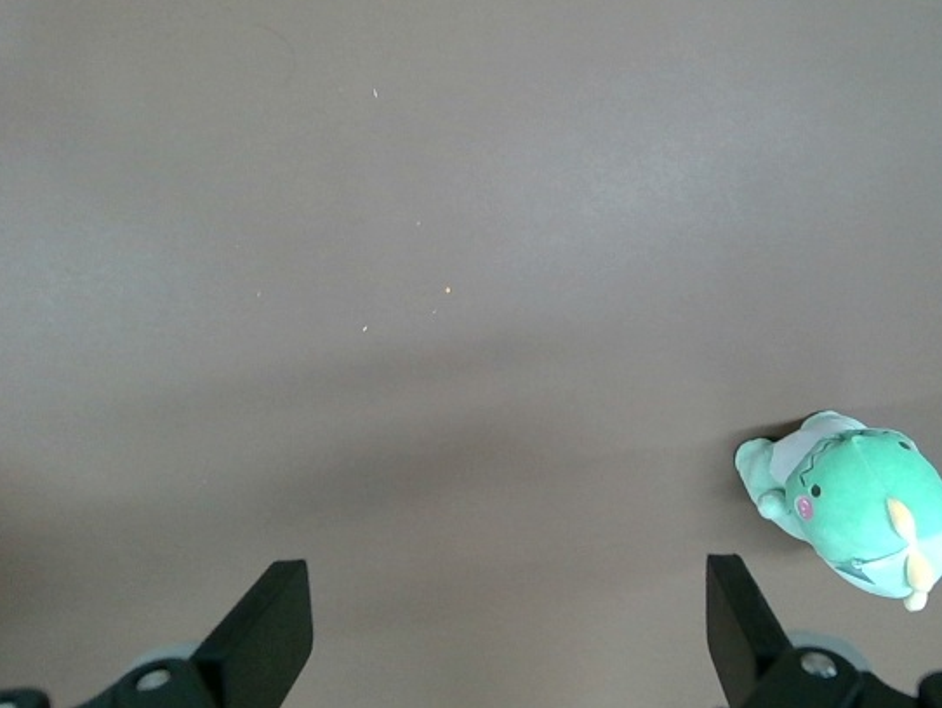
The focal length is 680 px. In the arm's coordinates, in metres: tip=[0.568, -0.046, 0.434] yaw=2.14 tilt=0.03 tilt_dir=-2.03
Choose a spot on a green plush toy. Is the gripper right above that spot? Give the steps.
Green plush toy: pixel (852, 487)
Where the gripper would land: (544, 348)
Offset right in the picture ≈ 0.203 m
Offset up in the picture ≈ -0.073 m
Picture right, in the arm's axes = (cos(yaw), sin(yaw)) = (cos(2.14), sin(2.14)) = (-0.539, 0.842)
Picture up, in the arm's axes = (-sin(yaw), cos(yaw)) = (-0.842, -0.539)
Move = offset right * picture right + offset up * picture up = 0.203 * (-0.539, 0.842) + (-0.073) * (-0.842, -0.539) = (-0.048, 0.210) m
Goal = tip + move = (0.568, -0.046) + (-0.048, 0.210) = (0.520, 0.164) m
Distance to move = sqrt((-0.048)^2 + 0.210^2) = 0.215 m
Lined up (within 0.02 m)? 0.215 >= 0.02, so no
